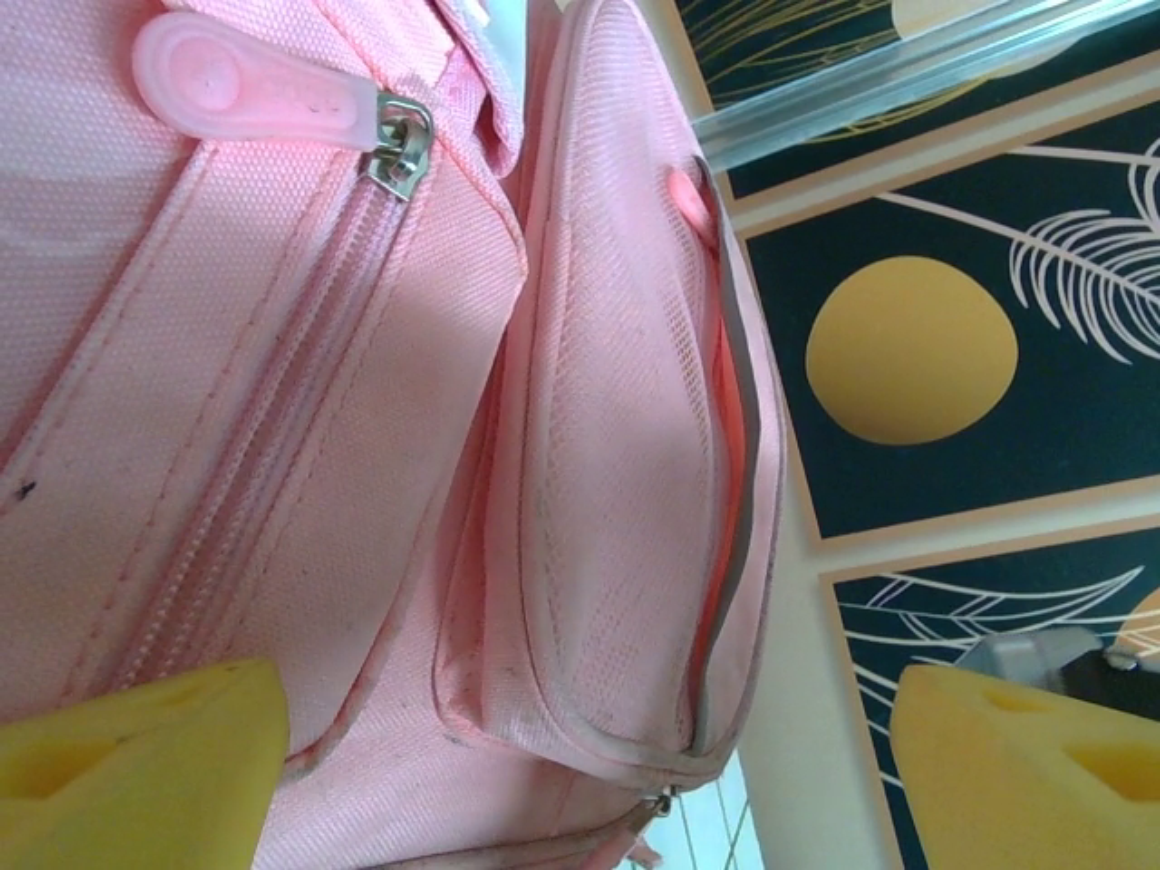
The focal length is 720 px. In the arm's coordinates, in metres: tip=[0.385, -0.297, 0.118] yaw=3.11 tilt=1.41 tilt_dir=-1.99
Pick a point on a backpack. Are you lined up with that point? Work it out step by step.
Backpack: at (388, 385)
Where the gripper would land if it went straight down: (315, 741)
Error right in the image ≈ -0.018 m, after correcting for the viewing angle (in raw pixels, the point is right of the landing spot)
Error up in the image ≈ 0.052 m
Image right, in the arm's axes = (cos(yaw), sin(yaw)) = (cos(3.11), sin(3.11)) = (-1.000, 0.032)
Image up, in the arm's axes = (-sin(yaw), cos(yaw)) = (-0.032, -1.000)
Move = error right * image right + error up * image up = -0.018 * (-1.000, 0.032) + 0.052 * (-0.032, -1.000) = (0.016, -0.053) m
Goal = tip + move = (0.385, -0.297) + (0.016, -0.053) = (0.401, -0.350) m
Distance to move = sqrt(0.016^2 + (-0.053)^2) = 0.055 m
Lined up (within 0.02 m)? 0.055 >= 0.02, so no
